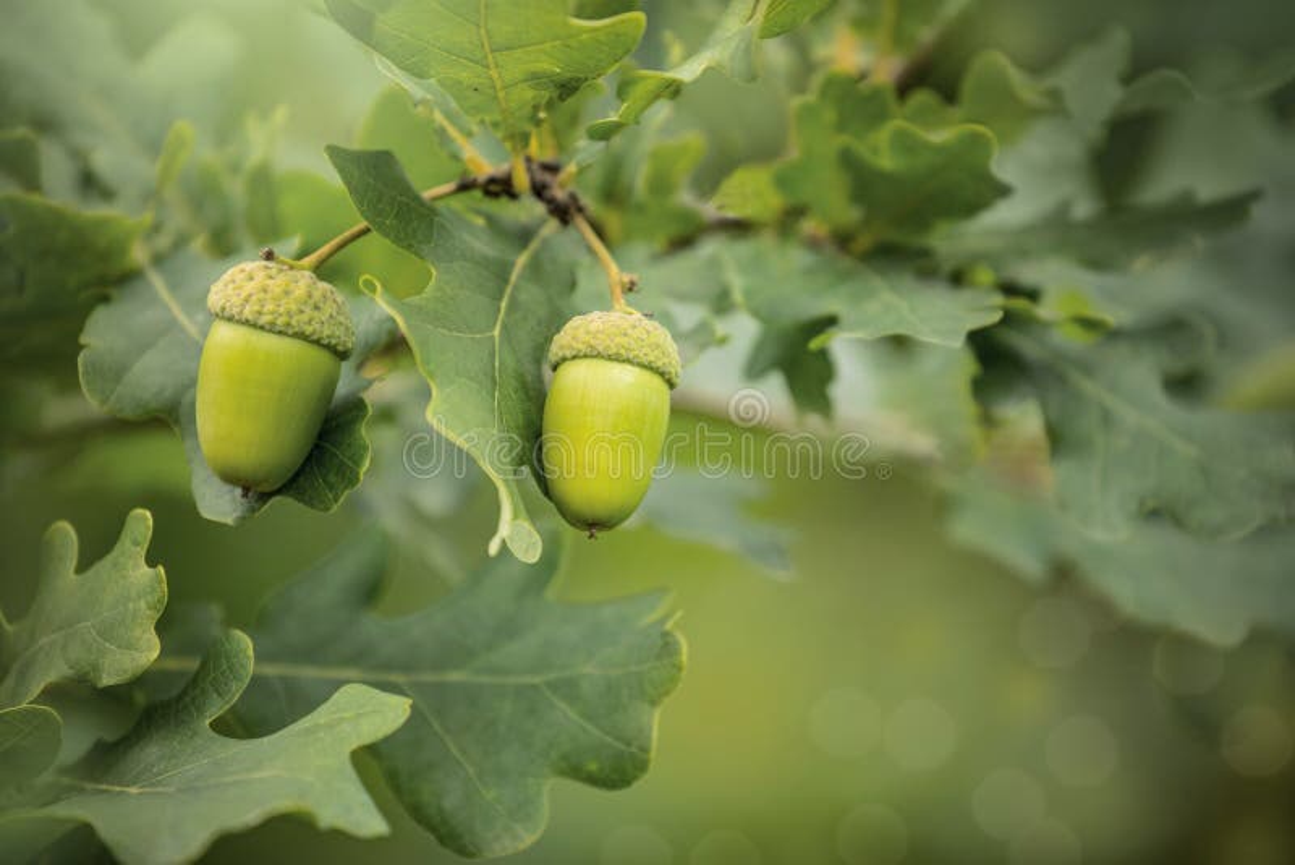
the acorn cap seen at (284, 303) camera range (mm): 201
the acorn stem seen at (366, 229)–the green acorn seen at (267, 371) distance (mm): 22
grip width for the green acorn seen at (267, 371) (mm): 16
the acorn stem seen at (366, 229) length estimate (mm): 28
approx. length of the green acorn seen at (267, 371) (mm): 27
